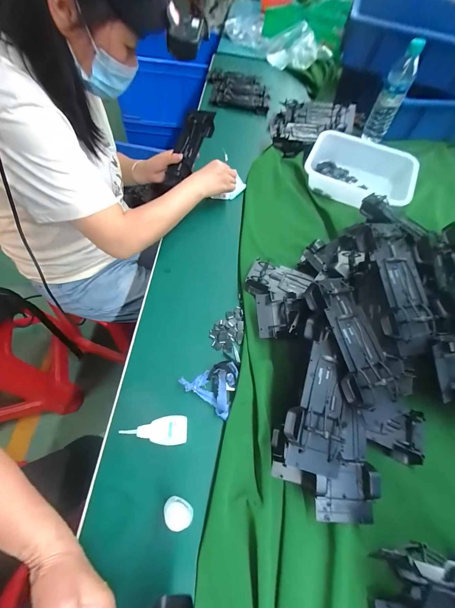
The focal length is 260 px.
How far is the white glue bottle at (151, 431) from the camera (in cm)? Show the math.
Opposite edges: (119, 431), (187, 431)
Actual span: about 9.4 cm
Apparent span = 187 - 119 = 68 px
Distance = focal length * actual span / apparent span = 260 * 9.4 / 68 = 35.9 cm
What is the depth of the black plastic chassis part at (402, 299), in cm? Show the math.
Opposite edges: (376, 223), (418, 354)
Actual span: about 19.6 cm
Apparent span = sqrt((418 - 376)^2 + (354 - 223)^2) = 138 px
Distance = focal length * actual span / apparent span = 260 * 19.6 / 138 = 36.9 cm
